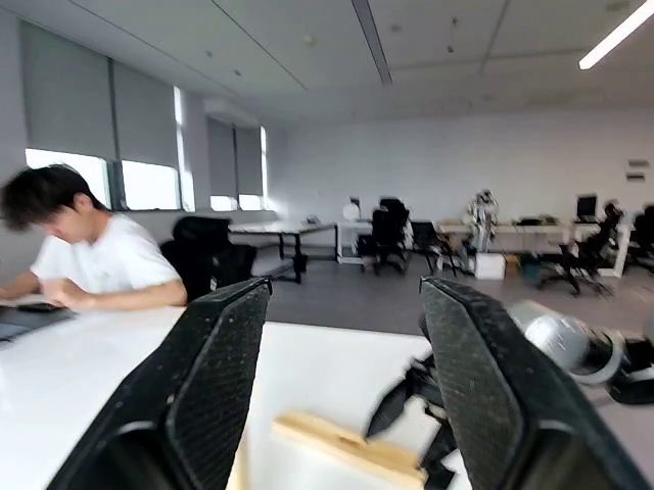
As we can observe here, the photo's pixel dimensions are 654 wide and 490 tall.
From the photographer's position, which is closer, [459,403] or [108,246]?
[459,403]

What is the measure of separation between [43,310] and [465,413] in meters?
1.168

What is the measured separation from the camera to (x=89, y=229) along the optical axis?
964 mm

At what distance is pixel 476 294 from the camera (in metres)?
0.077

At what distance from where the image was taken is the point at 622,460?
43mm

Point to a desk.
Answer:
(112, 352)

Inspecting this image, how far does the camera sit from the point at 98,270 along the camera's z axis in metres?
0.983

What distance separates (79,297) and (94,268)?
0.535ft

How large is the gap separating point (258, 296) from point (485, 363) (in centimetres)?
6.0

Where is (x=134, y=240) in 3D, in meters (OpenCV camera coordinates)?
(-0.644, -0.077, 0.993)

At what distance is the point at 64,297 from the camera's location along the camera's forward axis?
0.846 m

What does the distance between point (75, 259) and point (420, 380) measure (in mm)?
1175

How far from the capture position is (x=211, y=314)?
0.069 metres

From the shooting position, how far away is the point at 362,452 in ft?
1.254

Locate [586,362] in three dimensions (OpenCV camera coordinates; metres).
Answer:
(0.246, 0.097, 0.304)

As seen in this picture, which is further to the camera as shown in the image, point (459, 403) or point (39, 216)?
point (39, 216)

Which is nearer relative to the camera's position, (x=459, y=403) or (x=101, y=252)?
(x=459, y=403)

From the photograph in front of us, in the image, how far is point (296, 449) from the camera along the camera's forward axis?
40.5 centimetres
